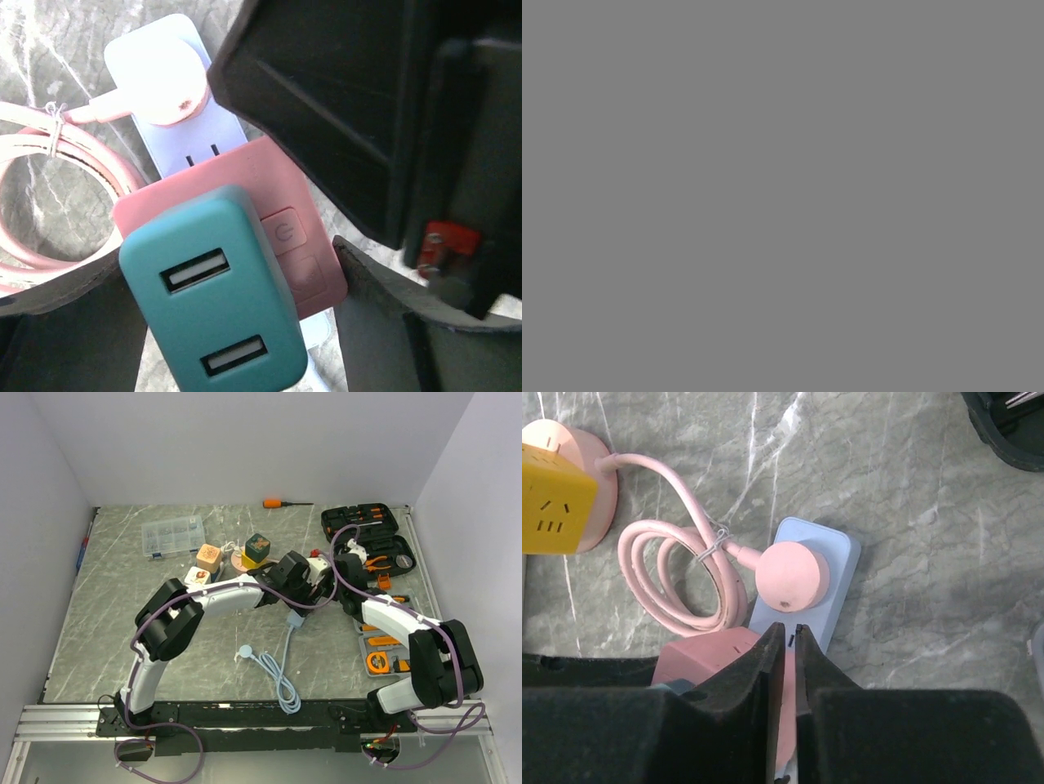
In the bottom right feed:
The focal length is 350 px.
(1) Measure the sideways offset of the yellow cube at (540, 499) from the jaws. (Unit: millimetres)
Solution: Around 158 mm left.
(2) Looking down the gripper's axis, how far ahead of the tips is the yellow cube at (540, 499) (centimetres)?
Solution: The yellow cube at (540, 499): 9.9 cm.
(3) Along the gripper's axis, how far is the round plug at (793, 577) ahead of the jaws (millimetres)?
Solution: Estimated 35 mm.
